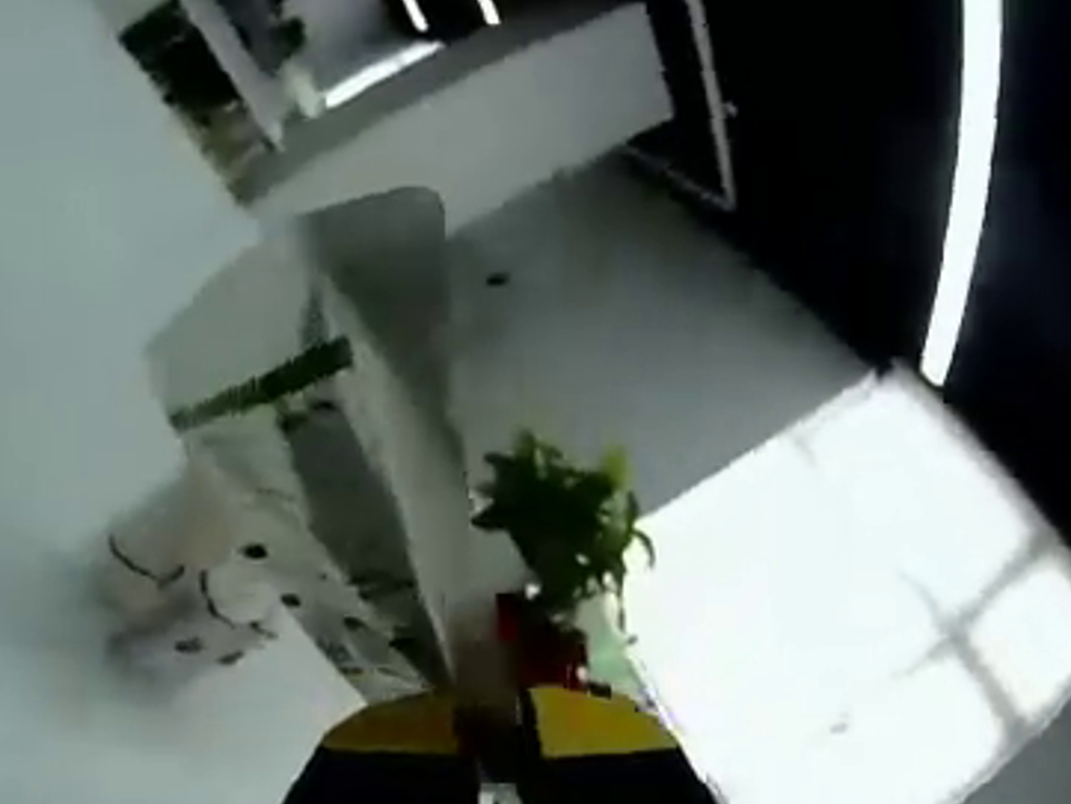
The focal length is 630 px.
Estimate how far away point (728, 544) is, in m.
2.343
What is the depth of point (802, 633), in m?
2.040
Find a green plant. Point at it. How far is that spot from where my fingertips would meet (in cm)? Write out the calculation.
Where the fingertips would meet: at (469, 664), depth: about 12.4 cm
Green plant: at (571, 514), depth: about 109.0 cm
Forward = object depth - fingertip depth = 109.0 - 12.4 = 96.6 cm
Right of the fingertips: about 16.0 cm
Down from the fingertips: about 11.1 cm
Straight-line distance = sqrt(forward^2 + right^2 + down^2) = sqrt(96.6^2 + 16.0^2 + 11.1^2) = 98.5 cm
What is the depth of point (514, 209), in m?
3.748
